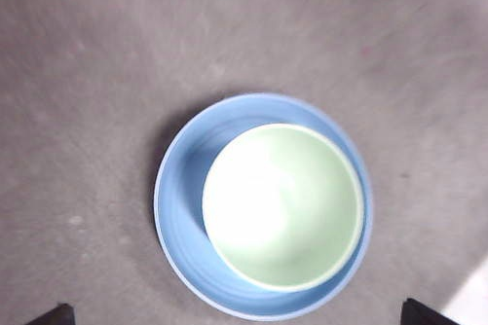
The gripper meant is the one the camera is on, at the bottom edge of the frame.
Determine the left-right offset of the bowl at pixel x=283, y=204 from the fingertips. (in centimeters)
4 centimeters right
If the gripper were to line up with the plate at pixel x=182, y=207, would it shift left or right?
left
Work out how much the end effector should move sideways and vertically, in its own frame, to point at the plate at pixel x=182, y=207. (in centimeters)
5 centimeters left, 6 centimeters down
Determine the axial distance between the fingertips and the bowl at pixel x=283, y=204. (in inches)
11 inches
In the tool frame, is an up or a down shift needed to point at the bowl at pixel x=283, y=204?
down
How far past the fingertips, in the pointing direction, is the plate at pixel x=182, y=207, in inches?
10 inches
